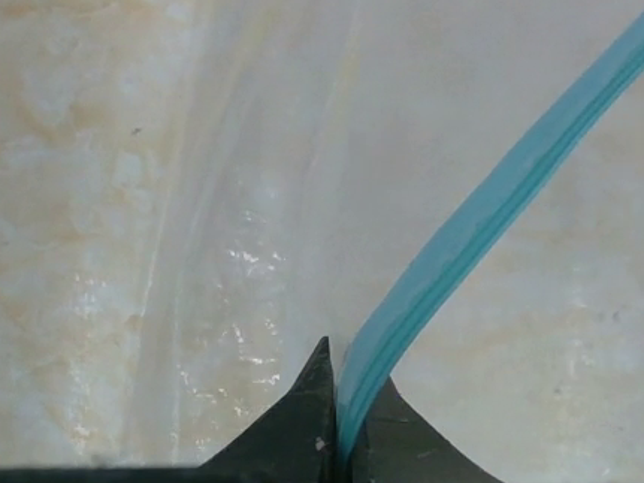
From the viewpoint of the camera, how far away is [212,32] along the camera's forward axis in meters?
0.31

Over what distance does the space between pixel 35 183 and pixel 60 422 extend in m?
0.11

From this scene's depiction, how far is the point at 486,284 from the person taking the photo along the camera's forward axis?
0.30m

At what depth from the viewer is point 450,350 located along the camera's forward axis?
30.2cm

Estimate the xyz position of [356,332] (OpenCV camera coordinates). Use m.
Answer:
(0.017, 0.044, 0.306)

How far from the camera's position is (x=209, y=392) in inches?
12.04

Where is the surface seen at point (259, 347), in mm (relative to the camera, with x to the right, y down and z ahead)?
(-29, 51, 306)

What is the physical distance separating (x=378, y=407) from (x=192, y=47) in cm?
25.0

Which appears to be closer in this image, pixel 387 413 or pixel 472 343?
pixel 387 413

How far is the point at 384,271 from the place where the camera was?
304 mm

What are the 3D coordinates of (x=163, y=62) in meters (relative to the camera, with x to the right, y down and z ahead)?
(-0.074, -0.084, 0.310)

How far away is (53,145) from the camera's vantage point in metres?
0.31

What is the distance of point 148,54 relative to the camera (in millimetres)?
311

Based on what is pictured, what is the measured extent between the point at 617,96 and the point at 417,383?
166 millimetres

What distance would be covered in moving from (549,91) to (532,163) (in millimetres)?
35

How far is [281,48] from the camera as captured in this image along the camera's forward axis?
0.31 m

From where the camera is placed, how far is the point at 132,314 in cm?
30.8

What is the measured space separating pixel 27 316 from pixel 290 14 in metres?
0.19

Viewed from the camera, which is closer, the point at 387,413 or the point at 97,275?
the point at 387,413

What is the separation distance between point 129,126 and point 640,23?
0.25 m
